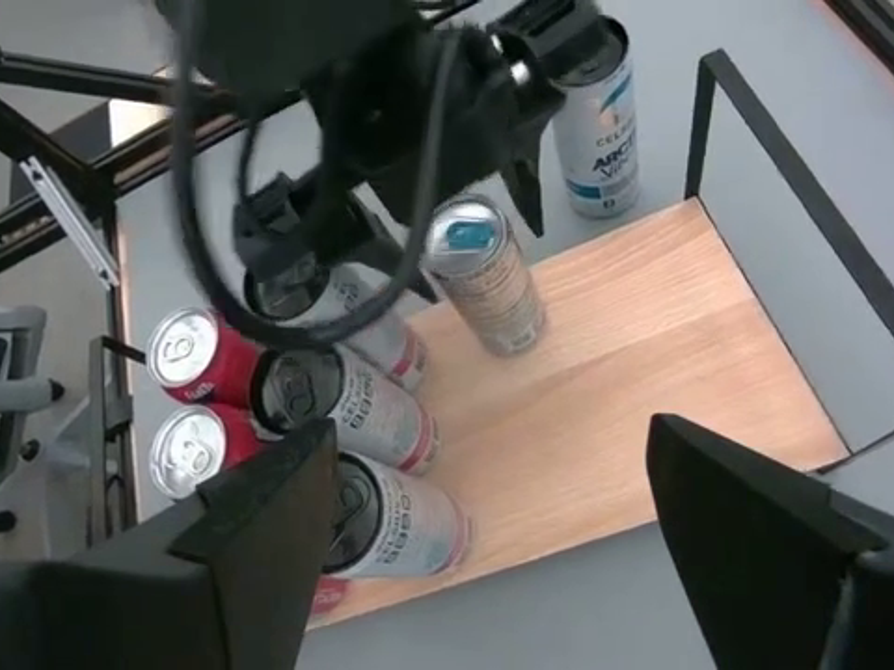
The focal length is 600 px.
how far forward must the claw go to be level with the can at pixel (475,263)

approx. 21.6 centimeters

